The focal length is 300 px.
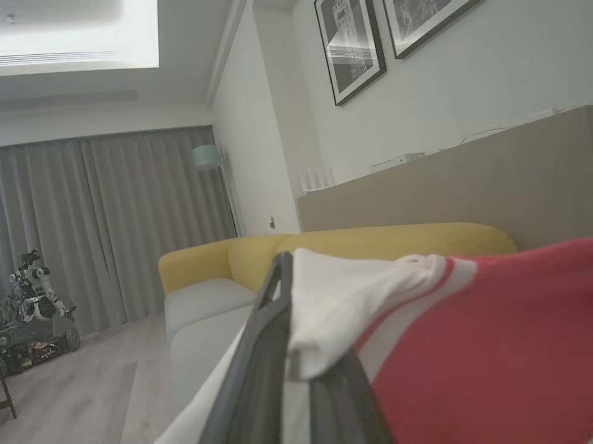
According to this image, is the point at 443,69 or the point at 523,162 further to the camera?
the point at 443,69

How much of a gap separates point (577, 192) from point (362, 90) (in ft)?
3.854

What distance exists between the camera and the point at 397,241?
0.828 metres

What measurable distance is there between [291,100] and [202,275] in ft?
5.645

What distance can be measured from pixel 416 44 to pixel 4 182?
3875mm

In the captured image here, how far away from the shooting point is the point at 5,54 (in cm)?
218.8

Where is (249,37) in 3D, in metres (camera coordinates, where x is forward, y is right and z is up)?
(2.171, -0.330, 1.309)

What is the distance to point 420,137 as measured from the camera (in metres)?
1.335

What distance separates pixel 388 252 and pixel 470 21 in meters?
0.876

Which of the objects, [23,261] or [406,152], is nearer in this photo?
[406,152]

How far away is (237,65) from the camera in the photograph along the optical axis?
2505 millimetres

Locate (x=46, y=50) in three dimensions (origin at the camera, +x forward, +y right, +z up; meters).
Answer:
(2.266, -1.936, 1.337)

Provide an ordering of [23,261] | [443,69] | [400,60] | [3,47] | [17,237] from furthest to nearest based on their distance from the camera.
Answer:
[17,237] → [23,261] → [3,47] → [400,60] → [443,69]

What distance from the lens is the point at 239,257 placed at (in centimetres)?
235.3

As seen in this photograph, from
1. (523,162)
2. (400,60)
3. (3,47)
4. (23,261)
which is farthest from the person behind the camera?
(23,261)

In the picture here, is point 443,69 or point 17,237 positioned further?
point 17,237

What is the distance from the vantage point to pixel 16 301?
2.566 metres

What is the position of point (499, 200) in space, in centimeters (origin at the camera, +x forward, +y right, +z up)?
(81.2, 54.6, 5.9)

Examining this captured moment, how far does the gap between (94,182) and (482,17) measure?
363.2 centimetres

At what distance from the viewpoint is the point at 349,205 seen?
1.464 m

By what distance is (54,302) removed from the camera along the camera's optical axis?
2.657 m

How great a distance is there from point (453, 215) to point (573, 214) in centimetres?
31.6

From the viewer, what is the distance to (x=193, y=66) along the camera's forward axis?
2.937m
